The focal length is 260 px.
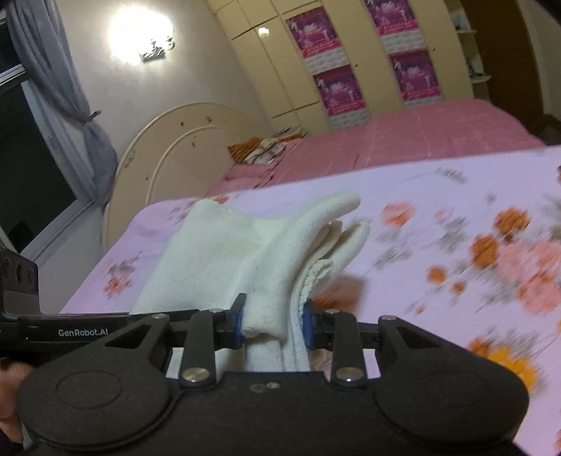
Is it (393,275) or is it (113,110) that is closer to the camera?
(393,275)

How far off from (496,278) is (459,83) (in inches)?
99.38

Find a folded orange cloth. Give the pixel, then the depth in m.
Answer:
[259,147], 1.915 m

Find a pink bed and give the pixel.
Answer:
(403, 136)

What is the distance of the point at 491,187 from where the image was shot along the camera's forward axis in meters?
0.284

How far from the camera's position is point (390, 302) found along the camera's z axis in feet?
0.749

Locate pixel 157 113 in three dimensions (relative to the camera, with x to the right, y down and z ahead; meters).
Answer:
(-0.771, -0.827, 1.412)

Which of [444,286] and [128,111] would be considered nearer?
[444,286]

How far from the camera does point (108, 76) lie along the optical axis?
1.091 m

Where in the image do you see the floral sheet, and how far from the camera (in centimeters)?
(438,245), 25.3 centimeters

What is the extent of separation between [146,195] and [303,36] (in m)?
1.992

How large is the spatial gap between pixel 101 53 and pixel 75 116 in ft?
1.749

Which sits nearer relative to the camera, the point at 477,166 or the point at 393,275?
the point at 393,275

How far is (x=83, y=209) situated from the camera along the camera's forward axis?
1.063m

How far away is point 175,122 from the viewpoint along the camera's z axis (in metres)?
1.478

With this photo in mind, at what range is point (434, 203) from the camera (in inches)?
12.22

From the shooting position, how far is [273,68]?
2175 mm

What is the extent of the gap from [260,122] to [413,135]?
5.407 feet

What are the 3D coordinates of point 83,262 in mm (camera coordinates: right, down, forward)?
(-961, 107, 1034)

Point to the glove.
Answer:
(245, 252)

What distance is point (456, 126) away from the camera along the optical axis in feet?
3.526
